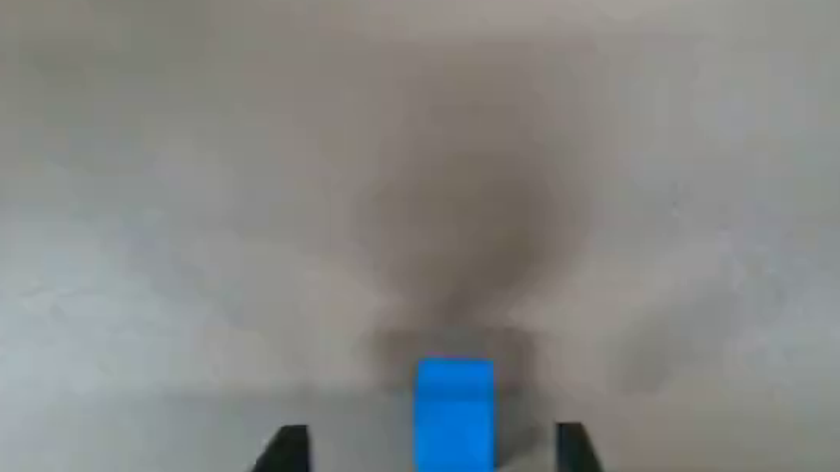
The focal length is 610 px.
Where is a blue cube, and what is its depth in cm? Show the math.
Location: (456, 438)
Edges: (412, 442), (495, 442)
Size in the image = 495 - 412 = 83 px
Real size: about 1.9 cm
Distance from the camera = focal length * real size / size in the image = 610 * 1.9 / 83 = 14.0 cm
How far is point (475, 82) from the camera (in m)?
0.14
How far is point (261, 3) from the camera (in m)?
0.13
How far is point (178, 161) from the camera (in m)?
0.15
